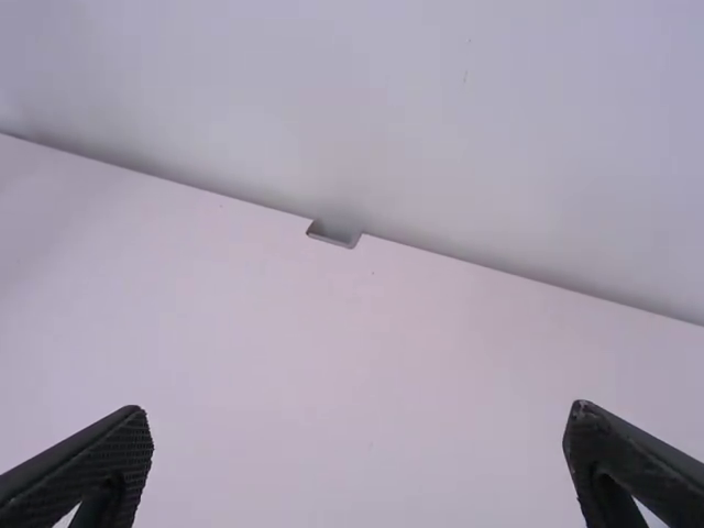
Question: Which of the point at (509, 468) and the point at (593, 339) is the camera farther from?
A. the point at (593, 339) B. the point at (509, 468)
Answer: A. the point at (593, 339)

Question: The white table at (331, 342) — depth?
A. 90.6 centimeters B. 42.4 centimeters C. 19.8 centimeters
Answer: B. 42.4 centimeters

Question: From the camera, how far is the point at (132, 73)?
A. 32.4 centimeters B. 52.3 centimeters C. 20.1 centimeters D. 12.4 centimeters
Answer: B. 52.3 centimeters

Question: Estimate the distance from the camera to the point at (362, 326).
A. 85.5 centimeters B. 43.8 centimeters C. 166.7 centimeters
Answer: B. 43.8 centimeters

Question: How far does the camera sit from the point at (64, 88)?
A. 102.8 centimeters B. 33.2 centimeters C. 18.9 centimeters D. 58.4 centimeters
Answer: D. 58.4 centimeters

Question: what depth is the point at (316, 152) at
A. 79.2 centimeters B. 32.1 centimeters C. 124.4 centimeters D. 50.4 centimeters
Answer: D. 50.4 centimeters

